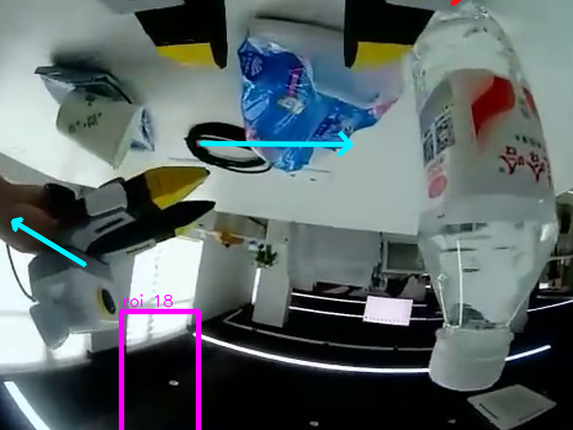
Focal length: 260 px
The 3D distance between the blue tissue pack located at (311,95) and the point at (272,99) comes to 4 cm.
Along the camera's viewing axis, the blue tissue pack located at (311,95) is 14 cm out.
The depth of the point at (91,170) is 69 cm.
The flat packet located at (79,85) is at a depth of 18 cm.
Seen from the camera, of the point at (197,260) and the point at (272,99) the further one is the point at (197,260).
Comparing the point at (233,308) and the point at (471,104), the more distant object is the point at (233,308).
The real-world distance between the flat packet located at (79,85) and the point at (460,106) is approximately 31 cm.
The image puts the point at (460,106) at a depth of 7 cm.
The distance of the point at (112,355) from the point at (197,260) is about 255 cm.
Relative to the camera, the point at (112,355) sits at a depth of 250 cm.
